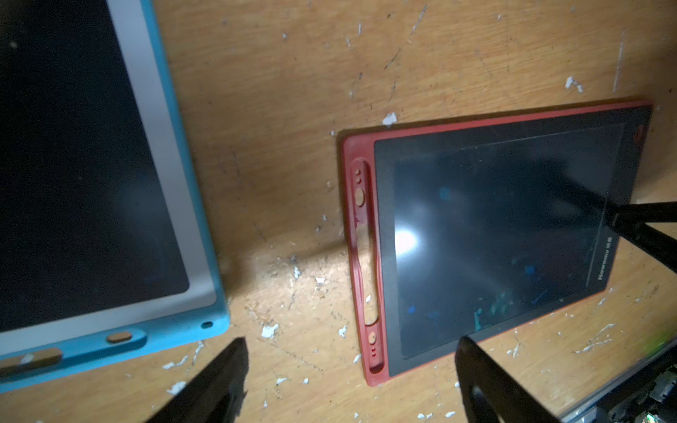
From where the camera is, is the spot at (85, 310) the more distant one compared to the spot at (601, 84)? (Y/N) N
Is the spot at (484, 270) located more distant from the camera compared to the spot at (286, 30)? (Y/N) Y
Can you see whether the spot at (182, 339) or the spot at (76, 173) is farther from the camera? the spot at (182, 339)
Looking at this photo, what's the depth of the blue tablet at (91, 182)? 0.084 metres
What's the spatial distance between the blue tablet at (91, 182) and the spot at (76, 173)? 0.005 metres
